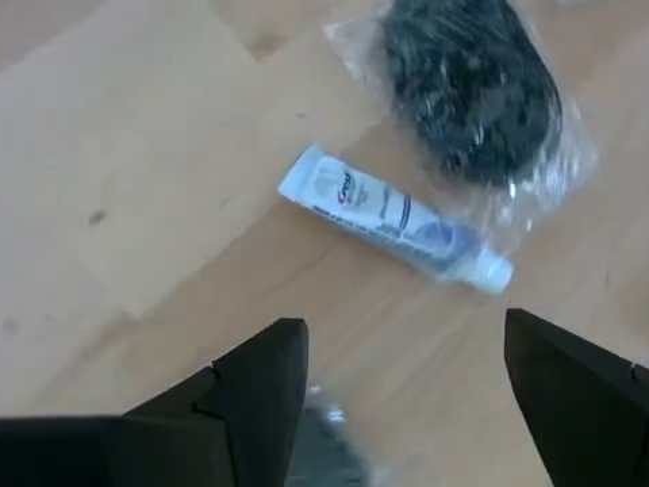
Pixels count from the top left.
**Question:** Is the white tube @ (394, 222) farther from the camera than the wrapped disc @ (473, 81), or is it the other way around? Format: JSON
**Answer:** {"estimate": "wrapped disc"}

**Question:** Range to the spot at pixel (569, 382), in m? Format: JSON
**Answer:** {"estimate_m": 0.073}

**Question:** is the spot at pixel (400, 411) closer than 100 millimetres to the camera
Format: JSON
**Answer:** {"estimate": false}

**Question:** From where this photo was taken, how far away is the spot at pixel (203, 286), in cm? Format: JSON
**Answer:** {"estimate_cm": 17.3}

